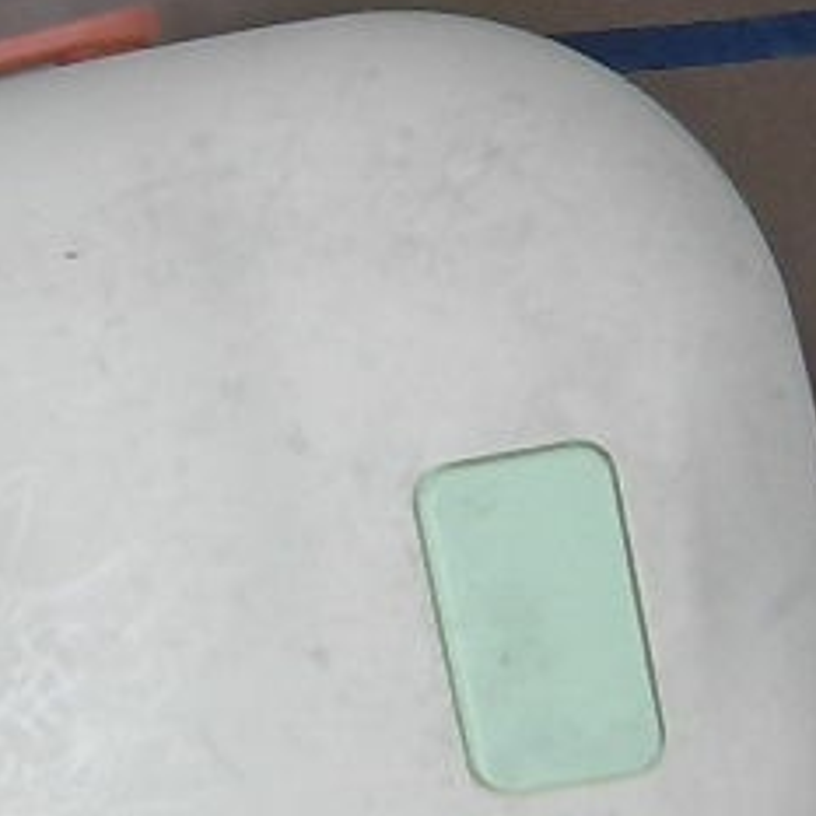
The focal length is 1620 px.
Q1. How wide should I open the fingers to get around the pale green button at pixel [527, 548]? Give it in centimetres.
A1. Approx. 2.5 centimetres

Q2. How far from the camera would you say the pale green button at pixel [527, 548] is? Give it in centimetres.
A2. Approx. 20.4 centimetres

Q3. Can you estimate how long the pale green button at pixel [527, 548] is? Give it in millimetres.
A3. Approx. 44 millimetres

